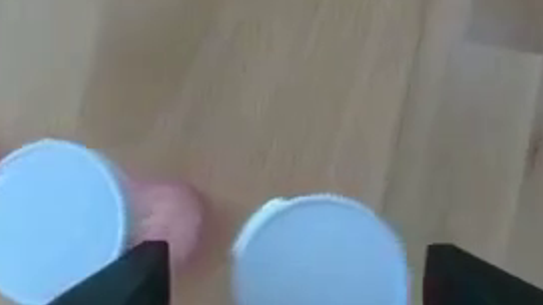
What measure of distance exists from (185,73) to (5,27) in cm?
4.9

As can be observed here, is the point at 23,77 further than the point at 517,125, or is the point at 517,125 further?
the point at 517,125

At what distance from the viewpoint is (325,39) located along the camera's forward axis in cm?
16.0

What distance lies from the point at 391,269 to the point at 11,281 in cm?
5.9

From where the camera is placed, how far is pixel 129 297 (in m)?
0.08

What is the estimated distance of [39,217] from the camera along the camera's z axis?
101mm

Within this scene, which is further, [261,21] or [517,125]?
[517,125]

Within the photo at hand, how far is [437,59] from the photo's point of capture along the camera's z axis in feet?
1.01

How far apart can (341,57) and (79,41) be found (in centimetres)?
6.6

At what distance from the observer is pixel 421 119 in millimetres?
306

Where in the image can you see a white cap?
(319,283)

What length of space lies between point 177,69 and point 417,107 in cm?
17.1

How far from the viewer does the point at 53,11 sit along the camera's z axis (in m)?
0.17

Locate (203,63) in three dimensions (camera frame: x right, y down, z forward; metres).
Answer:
(-0.017, -0.022, 0.162)

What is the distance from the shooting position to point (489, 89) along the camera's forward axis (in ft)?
1.00

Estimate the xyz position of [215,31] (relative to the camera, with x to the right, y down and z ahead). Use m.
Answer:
(-0.014, -0.030, 0.162)

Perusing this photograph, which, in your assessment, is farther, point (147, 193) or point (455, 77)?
point (455, 77)

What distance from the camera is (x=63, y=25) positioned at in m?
0.17
